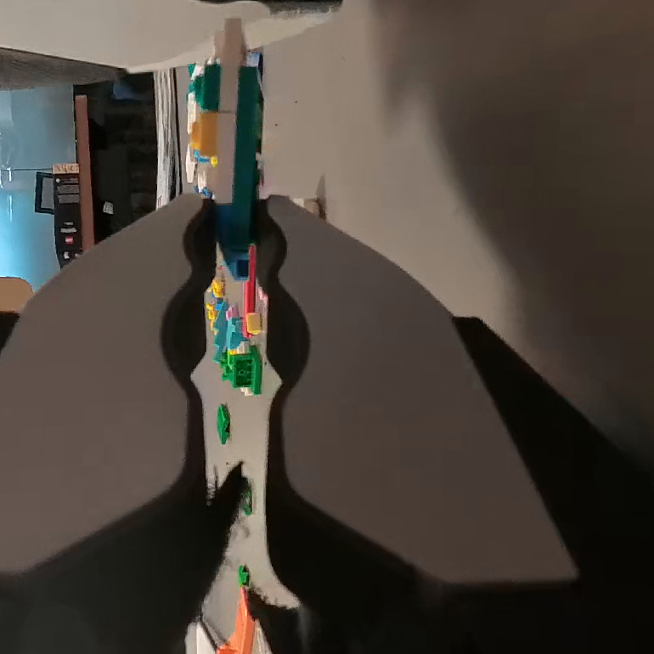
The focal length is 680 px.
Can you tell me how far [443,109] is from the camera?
0.13m

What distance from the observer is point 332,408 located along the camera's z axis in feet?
0.27

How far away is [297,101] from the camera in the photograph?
21.4cm

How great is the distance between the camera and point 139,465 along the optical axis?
0.241ft

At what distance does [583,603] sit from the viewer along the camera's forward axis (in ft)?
0.23

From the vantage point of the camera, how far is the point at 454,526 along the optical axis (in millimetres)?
73
